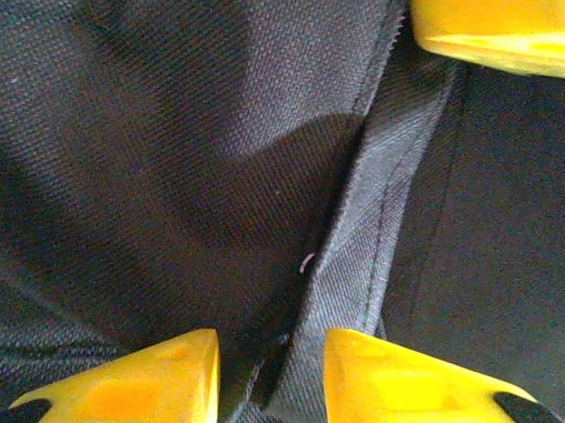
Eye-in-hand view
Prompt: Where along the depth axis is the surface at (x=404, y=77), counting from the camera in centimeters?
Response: In camera coordinates, the surface at (x=404, y=77) has a depth of 10.2 cm.

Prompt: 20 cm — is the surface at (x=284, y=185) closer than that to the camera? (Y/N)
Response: Y

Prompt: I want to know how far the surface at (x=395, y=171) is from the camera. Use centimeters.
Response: From the lens, the surface at (x=395, y=171) is about 11.3 cm away.

